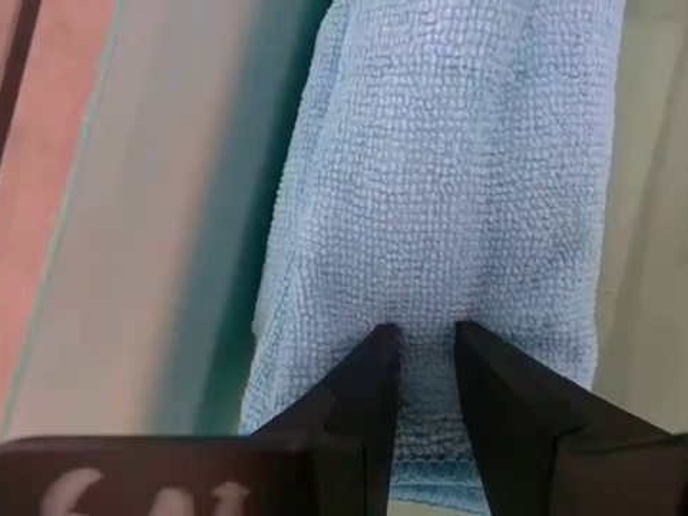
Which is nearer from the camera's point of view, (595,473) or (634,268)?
(595,473)

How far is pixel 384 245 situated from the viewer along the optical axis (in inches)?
3.87

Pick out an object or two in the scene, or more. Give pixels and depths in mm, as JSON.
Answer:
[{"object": "rolled sky-blue microfiber towel", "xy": [447, 187], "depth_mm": 98}]

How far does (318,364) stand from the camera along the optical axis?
98mm

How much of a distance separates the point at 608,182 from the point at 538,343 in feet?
0.146

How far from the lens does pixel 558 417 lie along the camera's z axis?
6.0 centimetres

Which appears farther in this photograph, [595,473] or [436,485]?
[436,485]

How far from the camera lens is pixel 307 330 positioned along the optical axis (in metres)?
0.099

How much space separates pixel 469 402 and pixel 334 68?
8.1cm

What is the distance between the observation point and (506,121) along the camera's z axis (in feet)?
0.328

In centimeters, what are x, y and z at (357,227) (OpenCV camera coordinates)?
(0.3, -0.7, 9.9)

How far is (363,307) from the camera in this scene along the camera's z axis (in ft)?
0.326

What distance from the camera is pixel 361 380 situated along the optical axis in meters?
0.074

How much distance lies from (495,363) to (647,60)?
0.086m

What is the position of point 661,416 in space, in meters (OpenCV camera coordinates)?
(0.072, 0.036, 0.099)

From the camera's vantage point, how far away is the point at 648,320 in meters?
0.102

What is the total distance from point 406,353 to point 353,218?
0.102 ft

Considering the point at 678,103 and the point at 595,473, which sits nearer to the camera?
the point at 595,473
